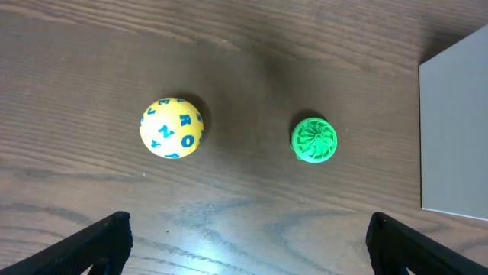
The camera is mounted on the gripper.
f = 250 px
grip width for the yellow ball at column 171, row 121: 63 mm.
